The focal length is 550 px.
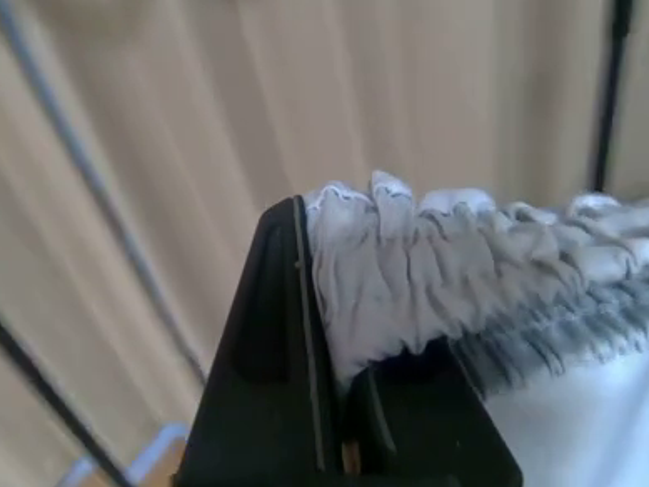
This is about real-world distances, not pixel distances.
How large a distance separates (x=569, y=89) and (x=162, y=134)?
2.135ft

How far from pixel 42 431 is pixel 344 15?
3.190 ft

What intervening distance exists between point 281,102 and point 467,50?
0.28 metres

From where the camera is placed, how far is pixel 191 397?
1.08 m

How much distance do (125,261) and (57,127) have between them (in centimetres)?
24.1

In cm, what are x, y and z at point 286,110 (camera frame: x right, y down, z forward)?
(-5.9, -20.3, 83.6)

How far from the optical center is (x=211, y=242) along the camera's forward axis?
3.054 ft

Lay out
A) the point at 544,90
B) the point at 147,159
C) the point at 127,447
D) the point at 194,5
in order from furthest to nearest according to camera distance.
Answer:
the point at 127,447 > the point at 544,90 > the point at 147,159 > the point at 194,5

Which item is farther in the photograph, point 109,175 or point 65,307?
point 65,307

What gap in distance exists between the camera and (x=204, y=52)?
70.5 centimetres

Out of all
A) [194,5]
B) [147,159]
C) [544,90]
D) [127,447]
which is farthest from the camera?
[127,447]

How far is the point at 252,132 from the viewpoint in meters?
0.82

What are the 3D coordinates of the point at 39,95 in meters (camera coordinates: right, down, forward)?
(-0.354, -0.184, 0.654)

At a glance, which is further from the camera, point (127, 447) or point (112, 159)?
point (127, 447)

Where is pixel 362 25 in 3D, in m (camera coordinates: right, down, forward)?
(0.052, -0.302, 0.769)

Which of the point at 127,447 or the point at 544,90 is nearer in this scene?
the point at 544,90

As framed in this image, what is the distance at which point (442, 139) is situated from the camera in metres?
0.93

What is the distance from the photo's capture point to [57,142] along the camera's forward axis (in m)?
0.70

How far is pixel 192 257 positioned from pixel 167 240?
0.07 m

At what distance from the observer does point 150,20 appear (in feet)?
2.21

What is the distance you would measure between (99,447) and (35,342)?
304mm

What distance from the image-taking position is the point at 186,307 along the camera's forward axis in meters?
0.95

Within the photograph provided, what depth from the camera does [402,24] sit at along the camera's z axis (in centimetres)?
81.0
